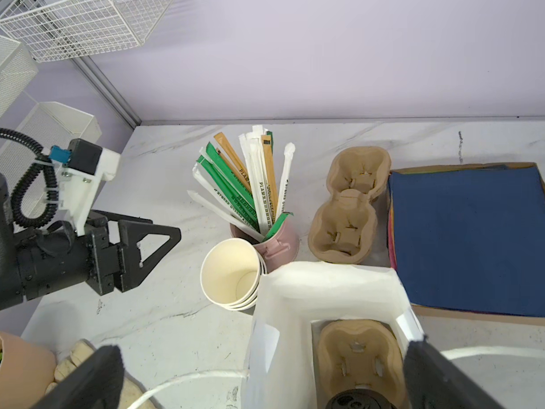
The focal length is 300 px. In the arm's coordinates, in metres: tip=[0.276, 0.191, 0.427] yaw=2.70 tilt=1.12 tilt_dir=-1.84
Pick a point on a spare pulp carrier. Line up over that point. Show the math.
Spare pulp carrier: pixel (346, 205)
Where the gripper would land: (349, 404)
Gap right in the picture ≈ 0.033 m
Gap up in the picture ≈ 0.259 m
Picture right, in the arm's axes = (cos(yaw), sin(yaw)) = (cos(2.70), sin(2.70)) = (-0.904, 0.427)
Picture up, in the arm's axes = (-sin(yaw), cos(yaw)) = (-0.427, -0.904)
Move = gap right × picture right + gap up × picture up = 0.033 × (-0.904, 0.427) + 0.259 × (-0.427, -0.904) = (-0.140, -0.220) m
Target = tip + move = (0.276, 0.191) + (-0.140, -0.220) = (0.136, -0.029) m
Length of the move = √((-0.140)² + (-0.220)²) = 0.261 m
Lined up already (within 0.02 m)? 0.261 ≥ 0.02, so no
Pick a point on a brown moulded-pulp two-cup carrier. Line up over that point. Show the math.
Brown moulded-pulp two-cup carrier: pixel (355, 358)
Where the gripper would land: (349, 404)
Gap right in the picture ≈ 0.009 m
Gap up in the picture ≈ 0.054 m
Picture right, in the arm's axes = (cos(yaw), sin(yaw)) = (cos(2.70), sin(2.70)) = (-0.904, 0.427)
Picture up, in the arm's axes = (-sin(yaw), cos(yaw)) = (-0.427, -0.904)
Move = gap right × picture right + gap up × picture up = 0.009 × (-0.904, 0.427) + 0.054 × (-0.427, -0.904) = (-0.031, -0.045) m
Target = tip + move = (0.276, 0.191) + (-0.031, -0.045) = (0.245, 0.146) m
Length of the move = √((-0.031)² + (-0.045)²) = 0.055 m
Lined up already (within 0.02 m)? 0.055 ≥ 0.02, so no
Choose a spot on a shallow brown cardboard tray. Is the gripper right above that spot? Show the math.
Shallow brown cardboard tray: pixel (494, 318)
Where the gripper would land: (349, 404)
Gap right in the picture ≈ 0.191 m
Gap up in the picture ≈ 0.088 m
Picture right, in the arm's axes = (cos(yaw), sin(yaw)) = (cos(2.70), sin(2.70)) = (-0.904, 0.427)
Picture up, in the arm's axes = (-sin(yaw), cos(yaw)) = (-0.427, -0.904)
Move = gap right × picture right + gap up × picture up = 0.191 × (-0.904, 0.427) + 0.088 × (-0.427, -0.904) = (-0.210, 0.002) m
Target = tip + move = (0.276, 0.191) + (-0.210, 0.002) = (0.066, 0.193) m
Length of the move = √((-0.210)² + 0.002²) = 0.210 m
Lined up (within 0.02 m)? 0.210 ≥ 0.02, so no
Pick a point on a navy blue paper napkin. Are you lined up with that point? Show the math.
Navy blue paper napkin: pixel (475, 233)
Where the gripper would land: (349, 404)
Gap right in the picture ≈ 0.201 m
Gap up in the picture ≈ 0.189 m
Picture right, in the arm's axes = (cos(yaw), sin(yaw)) = (cos(2.70), sin(2.70)) = (-0.904, 0.427)
Picture up, in the arm's axes = (-sin(yaw), cos(yaw)) = (-0.427, -0.904)
Move = gap right × picture right + gap up × picture up = 0.201 × (-0.904, 0.427) + 0.189 × (-0.427, -0.904) = (-0.262, -0.085) m
Target = tip + move = (0.276, 0.191) + (-0.262, -0.085) = (0.014, 0.106) m
Length of the move = √((-0.262)² + (-0.085)²) = 0.275 m
Lined up (within 0.02 m)? 0.275 ≥ 0.02, so no
